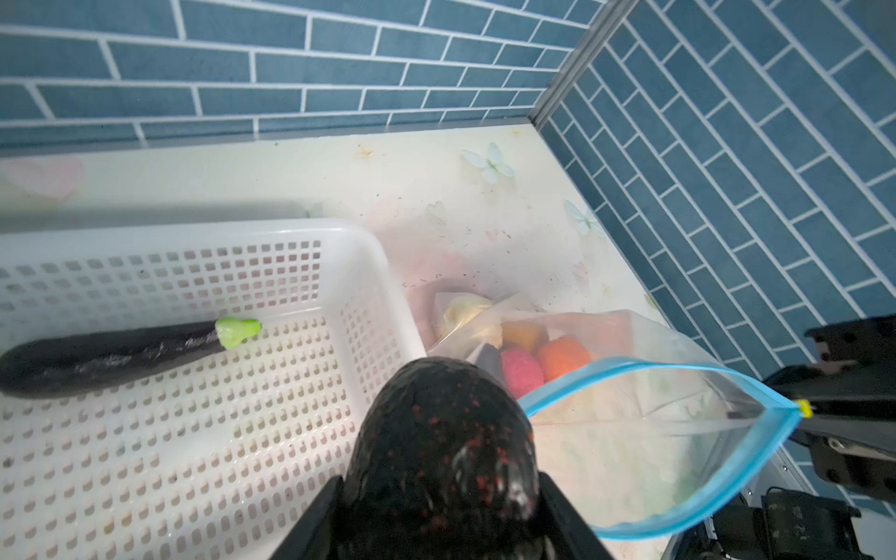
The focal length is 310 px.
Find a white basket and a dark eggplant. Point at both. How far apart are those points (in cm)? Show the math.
White basket: at (182, 463), depth ≈ 25.8 cm
Dark eggplant: at (440, 494), depth ≈ 6.7 cm
Offset across the image ≈ 22.6 cm
Depth offset = 25.8 - 6.7 = 19.1 cm
Straight-line distance = √(offset across the image² + depth offset²) = √(22.6² + 19.1²) = 29.6 cm
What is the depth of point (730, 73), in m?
0.525
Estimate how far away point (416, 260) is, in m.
0.441
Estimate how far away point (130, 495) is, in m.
0.240
